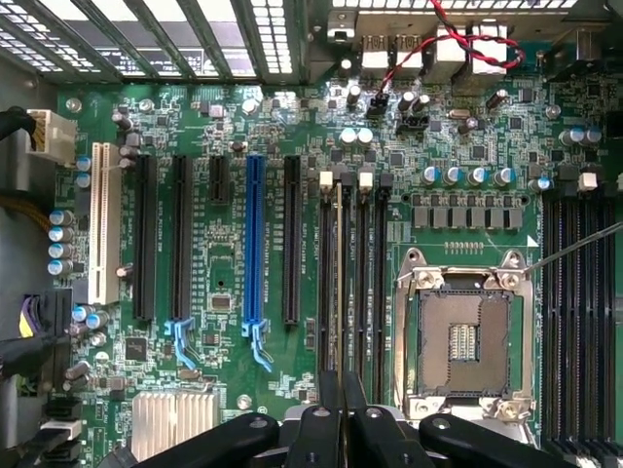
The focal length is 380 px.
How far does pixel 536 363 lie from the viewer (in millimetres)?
214

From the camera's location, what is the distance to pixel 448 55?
7.46 inches

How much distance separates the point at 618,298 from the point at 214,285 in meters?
0.23

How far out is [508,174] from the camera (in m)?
0.21

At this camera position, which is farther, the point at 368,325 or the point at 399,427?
the point at 368,325

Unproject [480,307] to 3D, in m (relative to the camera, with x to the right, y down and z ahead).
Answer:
(0.095, 0.039, 0.213)

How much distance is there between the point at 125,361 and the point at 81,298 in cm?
4.3

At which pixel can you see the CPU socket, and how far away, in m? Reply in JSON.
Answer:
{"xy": [462, 331], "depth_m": 0.213}

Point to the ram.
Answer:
(338, 292)

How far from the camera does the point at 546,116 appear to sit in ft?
0.71

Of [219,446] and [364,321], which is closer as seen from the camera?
[219,446]

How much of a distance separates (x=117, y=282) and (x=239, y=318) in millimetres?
71

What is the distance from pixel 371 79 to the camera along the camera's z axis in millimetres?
217

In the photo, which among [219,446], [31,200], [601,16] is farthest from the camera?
[31,200]

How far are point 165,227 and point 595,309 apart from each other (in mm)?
245

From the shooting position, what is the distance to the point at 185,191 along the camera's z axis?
0.21 meters

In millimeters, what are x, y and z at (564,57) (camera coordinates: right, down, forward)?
(135, -96, 201)

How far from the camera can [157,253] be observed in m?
0.22

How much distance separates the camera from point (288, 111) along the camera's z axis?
0.22 metres
